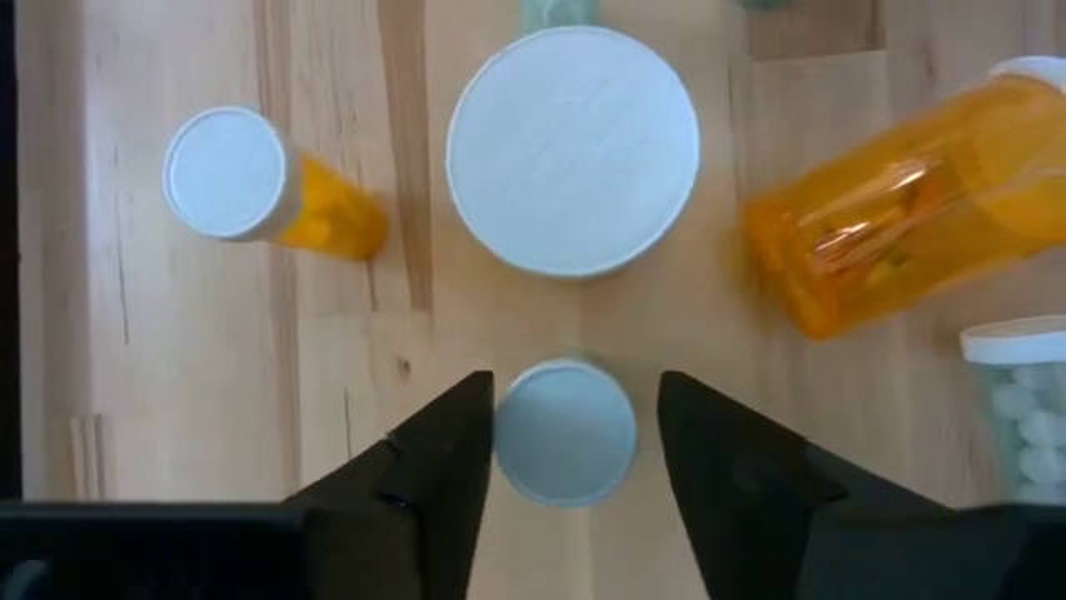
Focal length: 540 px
Compared with the spot now at the image centre, does the orange medicine bottle at pixel (935, 205) slip out of the picture earlier or later when the camera turns left?

earlier

From the viewpoint of someone standing in front of the camera but facing toward the lens, on which side, right or left, does the orange medicine bottle at pixel (935, 205) sit relative to the white cap at pixel (230, 165)?

left

